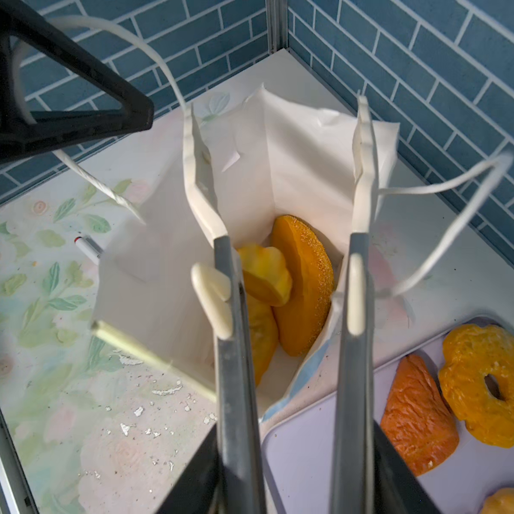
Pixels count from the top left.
**Which way, right or left, must a person slide the smaller yellow pastry seen at (x=267, y=275) in this image to put it in line with the gripper?**
right

**If a person nudged the big orange loaf seen at (x=305, y=275) into line with the gripper, toward which side of the image would they nudge it?**
left

**If the camera-carrying gripper advances 10 cm, do the fingertips travel past the point even with the smaller yellow pastry seen at (x=267, y=275)?**
no

